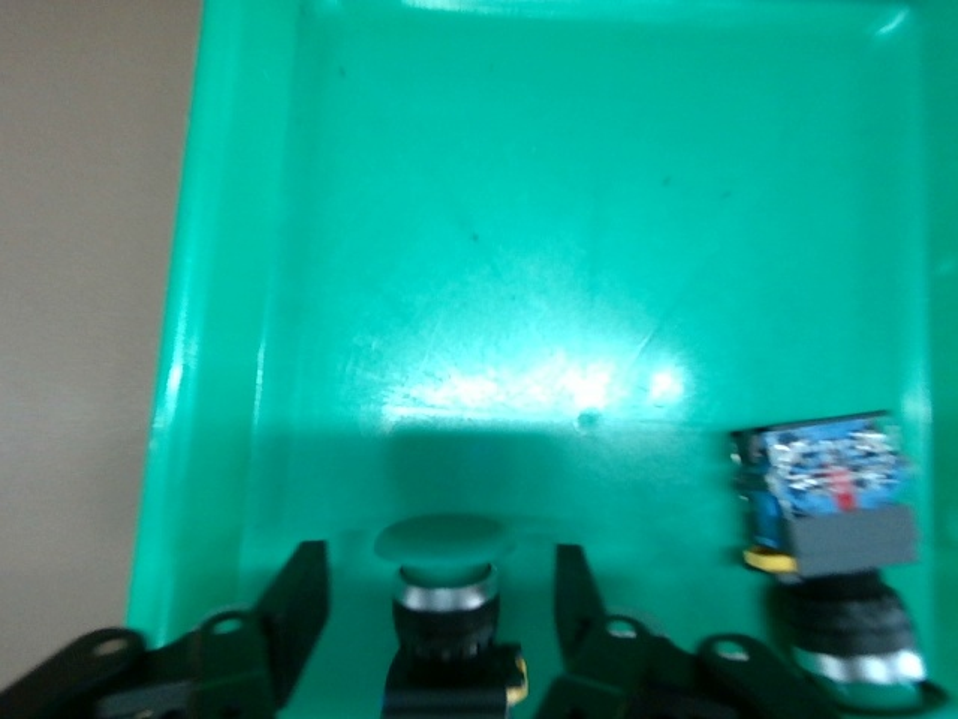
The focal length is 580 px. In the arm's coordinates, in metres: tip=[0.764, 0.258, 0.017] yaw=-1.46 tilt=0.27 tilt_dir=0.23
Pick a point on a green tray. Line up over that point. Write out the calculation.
Green tray: pixel (448, 225)
Going straight down, the gripper lands at: (444, 572)
Offset right in the image ≈ 0.002 m
Offset up in the image ≈ 0.107 m
Image right, in the arm's axes = (cos(yaw), sin(yaw)) = (cos(-1.46), sin(-1.46)) = (0.111, -0.994)
Image up, in the arm's axes = (-sin(yaw), cos(yaw)) = (0.994, 0.111)
Move = offset right * image right + offset up * image up = 0.002 * (0.111, -0.994) + 0.107 * (0.994, 0.111) = (0.107, 0.010) m
Goal = tip + move = (0.764, 0.258) + (0.107, 0.010) = (0.871, 0.268) m
Distance to move = sqrt(0.107^2 + 0.010^2) = 0.107 m
Already lined up (within 0.02 m)? 0.107 >= 0.02, so no
